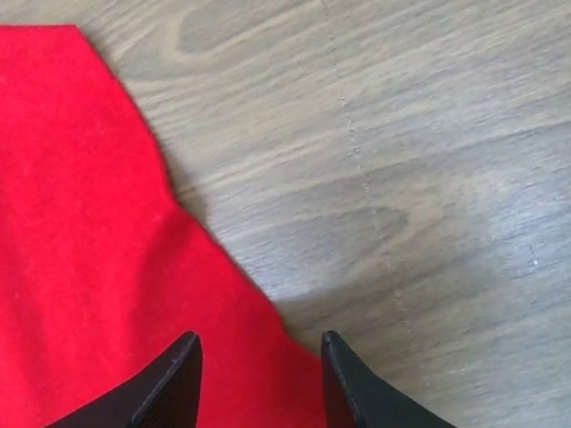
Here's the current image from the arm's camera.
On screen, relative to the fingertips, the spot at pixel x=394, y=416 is lower.
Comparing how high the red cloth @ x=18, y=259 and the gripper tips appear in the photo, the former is higher.
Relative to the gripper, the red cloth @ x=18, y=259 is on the left.
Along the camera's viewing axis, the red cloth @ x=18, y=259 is 19 centimeters out.
